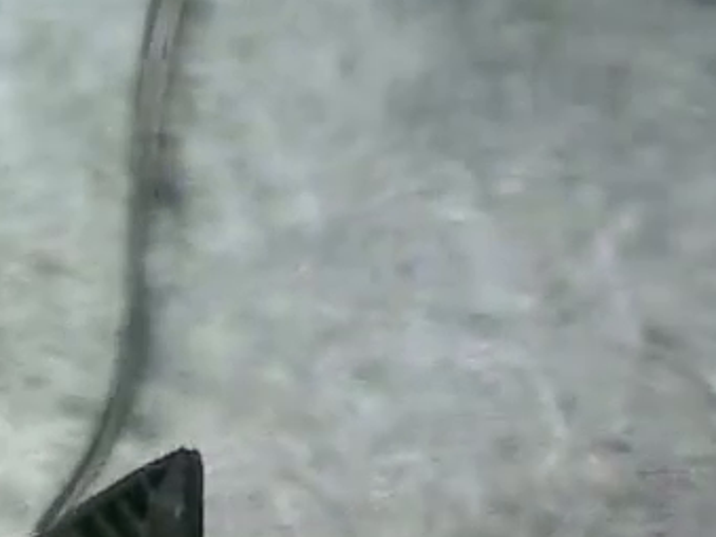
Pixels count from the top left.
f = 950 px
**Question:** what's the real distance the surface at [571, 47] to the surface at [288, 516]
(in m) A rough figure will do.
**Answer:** roughly 0.11 m

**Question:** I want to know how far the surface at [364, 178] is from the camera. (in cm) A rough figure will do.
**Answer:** roughly 17 cm

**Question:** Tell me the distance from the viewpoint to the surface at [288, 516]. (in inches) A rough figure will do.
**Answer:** roughly 8 in

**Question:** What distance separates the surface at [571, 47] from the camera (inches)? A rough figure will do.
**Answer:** roughly 6 in

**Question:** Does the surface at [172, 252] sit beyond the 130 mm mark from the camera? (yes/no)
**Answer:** yes

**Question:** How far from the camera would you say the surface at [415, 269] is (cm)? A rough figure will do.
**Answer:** roughly 18 cm

